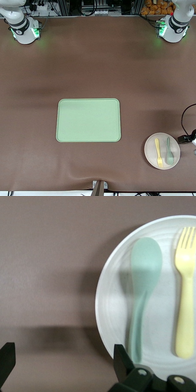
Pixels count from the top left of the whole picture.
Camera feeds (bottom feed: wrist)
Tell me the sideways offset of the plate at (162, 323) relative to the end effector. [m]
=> 0.122 meters right.
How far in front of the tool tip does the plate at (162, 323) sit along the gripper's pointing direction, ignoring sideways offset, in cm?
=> Approx. 5.1 centimeters.
